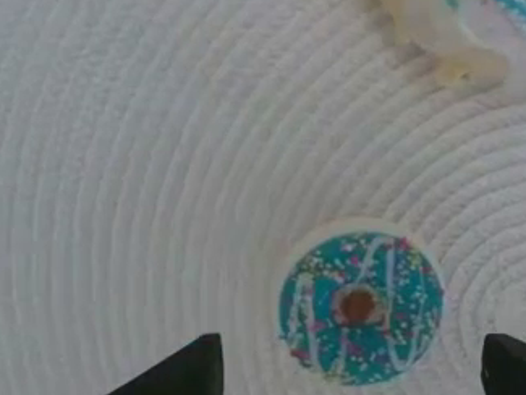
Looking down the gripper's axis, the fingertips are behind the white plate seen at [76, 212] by 0.05 metres.
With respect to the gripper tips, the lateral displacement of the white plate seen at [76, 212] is 0.08 metres to the left.
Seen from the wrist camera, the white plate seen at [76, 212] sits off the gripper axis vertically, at 0.02 metres up.
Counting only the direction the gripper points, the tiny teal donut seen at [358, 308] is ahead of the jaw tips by 0.05 metres.
